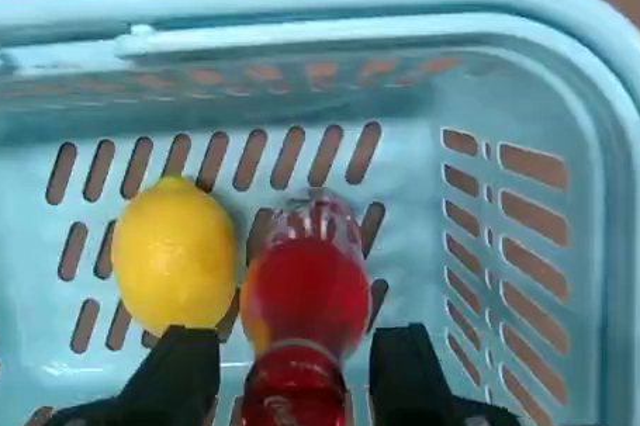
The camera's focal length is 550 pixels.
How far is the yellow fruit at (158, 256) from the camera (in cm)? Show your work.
Actual size ≈ 6.1 cm
Edge pixels: (112, 264), (234, 245)
Apparent size = √((234 - 112)² + (264 - 245)²) = 123 px
Depth = focal length × actual size / apparent size = 550 × 6.1 / 123 = 27.3 cm
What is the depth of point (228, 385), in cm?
32.3
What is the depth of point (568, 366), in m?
0.181
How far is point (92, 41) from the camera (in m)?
0.136
